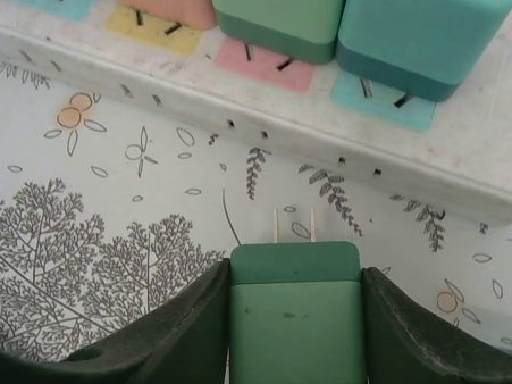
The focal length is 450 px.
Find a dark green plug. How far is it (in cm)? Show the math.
Position in the image: (298, 318)
Edge pixels: (231, 318), (362, 316)
Span in pixels = √((362 - 231)² + (318 - 316)²) = 131 px
Real span ≈ 3.8 cm
Depth = focal length · real span / span in pixels = 450 · 3.8 / 131 = 13.1 cm
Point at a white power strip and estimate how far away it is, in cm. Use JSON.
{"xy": [471, 153], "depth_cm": 14.3}
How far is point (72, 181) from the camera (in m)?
0.172
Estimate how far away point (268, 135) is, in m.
0.159
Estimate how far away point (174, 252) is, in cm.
16.5
